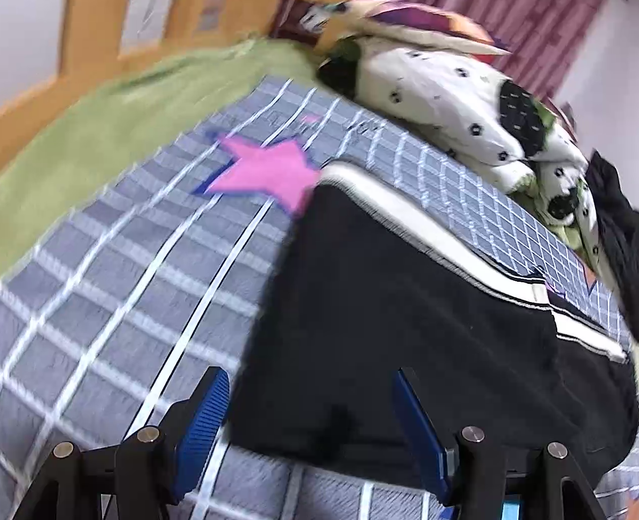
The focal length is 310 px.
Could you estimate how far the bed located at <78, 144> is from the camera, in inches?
8.9 in.
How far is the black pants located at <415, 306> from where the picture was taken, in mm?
232 mm.
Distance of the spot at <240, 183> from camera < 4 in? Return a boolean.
False
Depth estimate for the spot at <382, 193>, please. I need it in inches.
11.3 in.
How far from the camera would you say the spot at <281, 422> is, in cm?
14.7 cm.
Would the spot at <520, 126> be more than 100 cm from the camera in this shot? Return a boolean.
False
